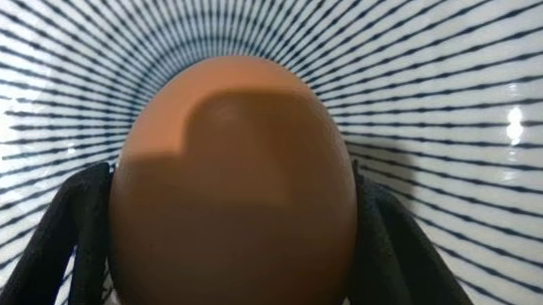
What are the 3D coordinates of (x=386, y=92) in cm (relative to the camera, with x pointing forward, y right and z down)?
(16.1, 2.6, -1.4)

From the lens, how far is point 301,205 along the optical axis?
10.2cm

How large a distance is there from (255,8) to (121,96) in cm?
3.7

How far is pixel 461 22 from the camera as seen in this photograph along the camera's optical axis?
0.530 ft

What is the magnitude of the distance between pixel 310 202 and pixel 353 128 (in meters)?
0.059

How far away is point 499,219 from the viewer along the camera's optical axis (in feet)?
0.522

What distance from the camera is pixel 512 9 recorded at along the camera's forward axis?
160 mm

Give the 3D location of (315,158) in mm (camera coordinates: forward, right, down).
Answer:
(106, 6, 1)

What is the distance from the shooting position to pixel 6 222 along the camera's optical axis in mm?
133

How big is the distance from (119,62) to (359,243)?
2.68 inches

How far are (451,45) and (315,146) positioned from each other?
0.069m

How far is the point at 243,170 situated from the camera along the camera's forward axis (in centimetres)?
10.1

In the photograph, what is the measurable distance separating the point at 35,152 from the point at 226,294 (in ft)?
0.207

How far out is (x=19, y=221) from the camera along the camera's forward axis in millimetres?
135

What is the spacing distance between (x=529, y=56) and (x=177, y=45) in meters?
0.081

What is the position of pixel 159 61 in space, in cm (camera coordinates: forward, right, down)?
(14.6, -2.6, -2.1)

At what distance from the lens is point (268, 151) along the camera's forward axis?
103mm

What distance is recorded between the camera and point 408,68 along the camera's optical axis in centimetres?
16.1
